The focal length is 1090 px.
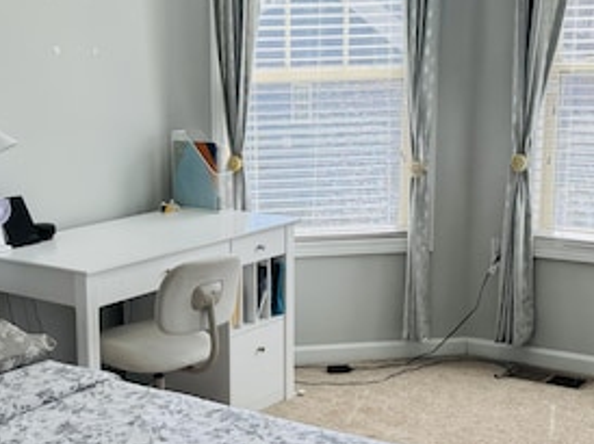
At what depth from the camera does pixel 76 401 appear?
2.89 metres

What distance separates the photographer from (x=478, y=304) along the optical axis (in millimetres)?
5091

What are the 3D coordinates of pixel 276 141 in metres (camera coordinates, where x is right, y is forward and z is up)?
(-0.09, 4.83, 0.35)

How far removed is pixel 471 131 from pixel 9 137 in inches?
85.2

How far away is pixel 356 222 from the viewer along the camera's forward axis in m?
4.96

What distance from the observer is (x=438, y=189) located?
16.5ft

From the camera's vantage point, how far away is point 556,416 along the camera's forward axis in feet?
14.0

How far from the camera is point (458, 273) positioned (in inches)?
201

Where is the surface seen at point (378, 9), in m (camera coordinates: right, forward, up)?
(0.35, 4.81, 0.92)

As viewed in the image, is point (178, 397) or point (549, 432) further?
point (549, 432)

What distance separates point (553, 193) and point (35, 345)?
102 inches

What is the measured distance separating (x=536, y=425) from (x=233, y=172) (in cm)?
162

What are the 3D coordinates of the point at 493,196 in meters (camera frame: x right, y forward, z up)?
(0.88, 4.99, 0.11)

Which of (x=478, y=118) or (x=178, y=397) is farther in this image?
(x=478, y=118)

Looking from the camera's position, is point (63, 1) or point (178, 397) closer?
point (178, 397)

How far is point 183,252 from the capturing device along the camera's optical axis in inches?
150

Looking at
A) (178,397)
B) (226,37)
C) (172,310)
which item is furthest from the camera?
(226,37)

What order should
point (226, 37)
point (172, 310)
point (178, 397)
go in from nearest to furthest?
point (178, 397), point (172, 310), point (226, 37)

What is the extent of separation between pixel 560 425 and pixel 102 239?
73.1 inches

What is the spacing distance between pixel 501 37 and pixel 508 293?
3.68ft

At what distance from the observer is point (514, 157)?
4792 mm

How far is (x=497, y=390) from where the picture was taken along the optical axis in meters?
4.59

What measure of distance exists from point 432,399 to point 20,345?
1926mm
